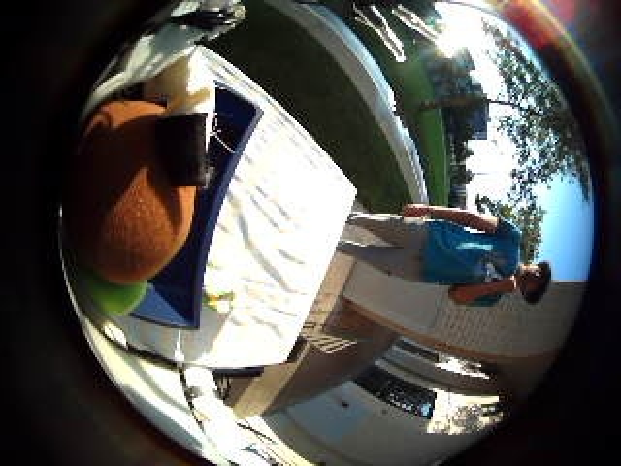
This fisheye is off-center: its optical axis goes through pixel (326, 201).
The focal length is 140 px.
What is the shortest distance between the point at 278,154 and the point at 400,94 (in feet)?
12.613

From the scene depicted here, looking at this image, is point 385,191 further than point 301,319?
Yes

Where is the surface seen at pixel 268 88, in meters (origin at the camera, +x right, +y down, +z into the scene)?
(-0.445, -1.004, 0.894)

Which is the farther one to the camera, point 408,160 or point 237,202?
point 408,160

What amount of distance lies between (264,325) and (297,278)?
169 mm

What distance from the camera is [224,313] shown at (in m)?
0.256

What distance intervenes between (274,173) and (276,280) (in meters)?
0.269

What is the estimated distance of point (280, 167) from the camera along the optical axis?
1.107 feet

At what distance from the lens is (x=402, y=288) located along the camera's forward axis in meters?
1.374

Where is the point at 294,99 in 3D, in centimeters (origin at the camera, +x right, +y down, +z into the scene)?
(-26.5, -99.3, 106.1)

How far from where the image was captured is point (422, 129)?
3786 millimetres

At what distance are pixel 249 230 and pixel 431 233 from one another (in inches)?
32.45

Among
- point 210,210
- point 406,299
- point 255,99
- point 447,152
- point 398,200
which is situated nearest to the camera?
point 210,210

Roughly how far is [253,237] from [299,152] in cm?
24.4

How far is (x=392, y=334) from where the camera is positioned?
3.743 metres

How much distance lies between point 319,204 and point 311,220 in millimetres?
52

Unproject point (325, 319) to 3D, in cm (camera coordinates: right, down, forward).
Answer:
(1.0, 131.8, 158.2)

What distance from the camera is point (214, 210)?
17.4 cm

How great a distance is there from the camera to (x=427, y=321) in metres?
1.012

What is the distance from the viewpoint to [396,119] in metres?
2.545

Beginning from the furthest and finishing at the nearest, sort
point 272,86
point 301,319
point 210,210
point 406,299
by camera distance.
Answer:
point 406,299 → point 272,86 → point 301,319 → point 210,210

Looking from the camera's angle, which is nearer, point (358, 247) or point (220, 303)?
point (220, 303)

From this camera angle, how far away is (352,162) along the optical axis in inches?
64.59
